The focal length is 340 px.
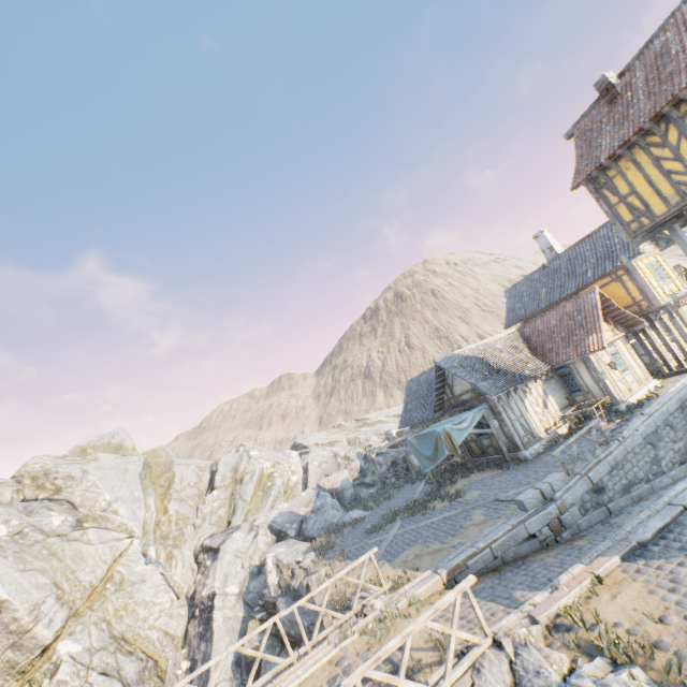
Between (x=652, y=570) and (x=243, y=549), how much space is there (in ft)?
66.1

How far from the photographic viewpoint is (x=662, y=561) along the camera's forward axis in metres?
6.79

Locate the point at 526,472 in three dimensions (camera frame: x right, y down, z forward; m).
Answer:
(8.08, 5.71, 15.16)

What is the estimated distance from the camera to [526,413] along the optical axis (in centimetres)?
1823

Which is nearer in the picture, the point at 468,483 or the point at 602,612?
the point at 602,612

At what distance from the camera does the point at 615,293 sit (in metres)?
21.0

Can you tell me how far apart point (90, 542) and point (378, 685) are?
19.7m

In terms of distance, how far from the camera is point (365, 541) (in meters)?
15.8

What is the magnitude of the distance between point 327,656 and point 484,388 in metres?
13.2

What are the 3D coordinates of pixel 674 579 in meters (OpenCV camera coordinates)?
(6.05, 4.30, 6.27)

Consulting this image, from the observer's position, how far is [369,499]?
78.0 ft

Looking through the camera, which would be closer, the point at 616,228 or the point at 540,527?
the point at 540,527

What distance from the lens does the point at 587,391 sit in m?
18.7

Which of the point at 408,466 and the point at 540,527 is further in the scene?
the point at 408,466

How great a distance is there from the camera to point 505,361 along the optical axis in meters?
20.3

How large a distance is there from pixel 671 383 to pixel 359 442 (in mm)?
22936

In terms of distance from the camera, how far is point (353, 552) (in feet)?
49.5

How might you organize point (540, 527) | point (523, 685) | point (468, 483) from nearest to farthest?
point (523, 685) < point (540, 527) < point (468, 483)

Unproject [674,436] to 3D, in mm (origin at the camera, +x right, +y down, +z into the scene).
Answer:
(14476, 4059, 15016)

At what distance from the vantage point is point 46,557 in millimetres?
17719

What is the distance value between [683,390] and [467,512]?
41.1 ft

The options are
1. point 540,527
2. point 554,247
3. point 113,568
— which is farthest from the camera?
point 554,247

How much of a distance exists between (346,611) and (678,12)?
22.1 m
